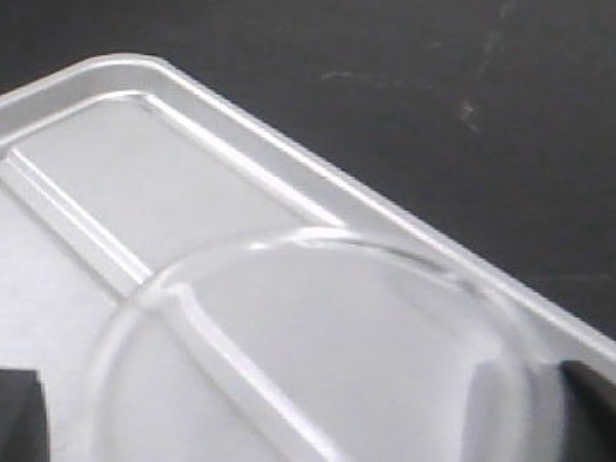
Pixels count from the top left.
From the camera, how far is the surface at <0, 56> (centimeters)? 26.5 cm.
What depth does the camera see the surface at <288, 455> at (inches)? 5.9 in.
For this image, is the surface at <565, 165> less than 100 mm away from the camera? No.
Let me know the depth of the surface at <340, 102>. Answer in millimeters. 243 mm.
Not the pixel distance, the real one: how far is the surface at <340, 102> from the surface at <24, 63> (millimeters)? 98 mm.
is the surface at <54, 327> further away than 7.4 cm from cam Yes.
